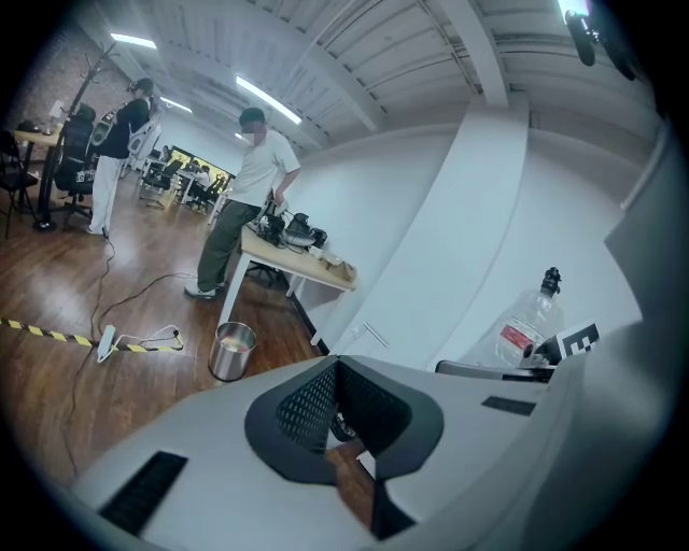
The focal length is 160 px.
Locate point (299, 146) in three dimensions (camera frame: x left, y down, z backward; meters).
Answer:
(1.272, -3.835, -4.242)

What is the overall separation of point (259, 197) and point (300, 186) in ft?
9.19

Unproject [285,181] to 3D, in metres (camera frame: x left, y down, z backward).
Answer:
(0.450, -0.731, -1.196)

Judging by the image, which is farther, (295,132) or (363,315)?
(295,132)

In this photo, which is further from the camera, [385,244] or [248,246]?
[385,244]

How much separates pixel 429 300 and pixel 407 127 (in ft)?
6.79

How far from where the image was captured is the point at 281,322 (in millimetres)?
1648

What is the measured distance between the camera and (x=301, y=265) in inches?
46.62

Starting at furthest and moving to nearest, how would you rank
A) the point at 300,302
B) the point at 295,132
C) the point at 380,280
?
the point at 295,132 → the point at 300,302 → the point at 380,280

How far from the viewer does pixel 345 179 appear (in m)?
2.27

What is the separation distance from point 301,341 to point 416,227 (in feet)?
4.73

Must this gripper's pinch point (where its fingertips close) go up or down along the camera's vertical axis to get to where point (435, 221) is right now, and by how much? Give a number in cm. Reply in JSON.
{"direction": "up", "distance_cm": 35.9}

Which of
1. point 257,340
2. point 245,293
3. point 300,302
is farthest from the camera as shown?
point 300,302

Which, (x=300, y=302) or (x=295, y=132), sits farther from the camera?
(x=295, y=132)

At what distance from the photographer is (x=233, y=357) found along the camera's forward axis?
2.384 feet

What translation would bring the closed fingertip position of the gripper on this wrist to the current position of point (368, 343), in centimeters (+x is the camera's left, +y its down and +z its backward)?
(-16.7, 41.2, -85.9)

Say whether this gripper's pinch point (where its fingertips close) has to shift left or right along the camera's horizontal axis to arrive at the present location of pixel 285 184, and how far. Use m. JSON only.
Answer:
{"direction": "left", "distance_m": 0.463}

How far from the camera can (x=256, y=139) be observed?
961 mm

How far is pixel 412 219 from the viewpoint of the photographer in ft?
4.20

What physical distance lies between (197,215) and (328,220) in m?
3.33

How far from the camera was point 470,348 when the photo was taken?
2.454 ft

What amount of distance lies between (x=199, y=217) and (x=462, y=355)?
4.83 meters

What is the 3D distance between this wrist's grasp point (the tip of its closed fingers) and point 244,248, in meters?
0.95

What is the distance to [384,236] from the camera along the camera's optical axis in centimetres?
144.1

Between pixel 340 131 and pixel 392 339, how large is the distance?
12.479 ft

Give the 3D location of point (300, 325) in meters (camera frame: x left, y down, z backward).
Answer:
(0.461, 0.633, -1.786)

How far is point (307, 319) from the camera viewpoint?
1.87 metres
